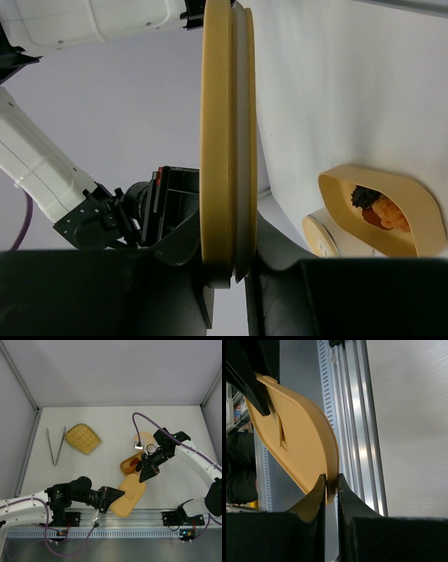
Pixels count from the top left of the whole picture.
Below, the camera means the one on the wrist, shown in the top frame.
Find which of pixel (74,235) and pixel (355,18) lies farther from the camera.
Pixel (74,235)
What's the distance from my viewpoint to pixel (326,241)?
45.3cm
Which one is farther, camera-wise: pixel (265,46) or pixel (97,33)?
Pixel (265,46)
What is the depth value of the food at (381,210)?
31.4cm
Which object has the greater depth, pixel (30,152) or pixel (412,118)?
Pixel (30,152)
need distance pixel (74,235) to the food at (381,210)
37.7cm
